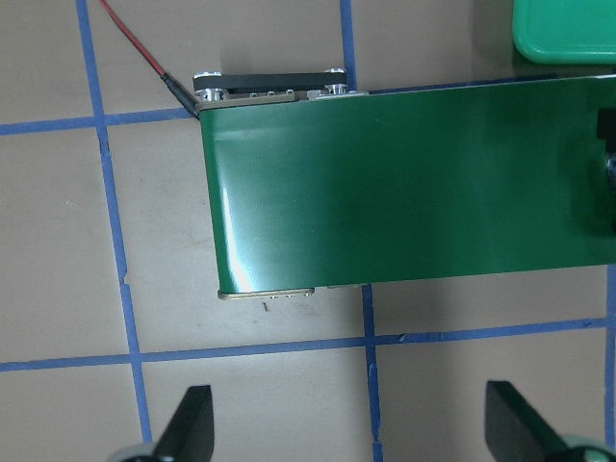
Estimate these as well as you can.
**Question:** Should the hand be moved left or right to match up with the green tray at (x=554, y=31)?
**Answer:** Right

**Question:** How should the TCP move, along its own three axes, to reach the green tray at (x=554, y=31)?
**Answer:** 20.4 cm to the right, 21.0 cm up, 26.6 cm forward

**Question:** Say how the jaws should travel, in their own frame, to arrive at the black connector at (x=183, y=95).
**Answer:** 13.2 cm to the left, 15.4 cm up, 26.9 cm forward

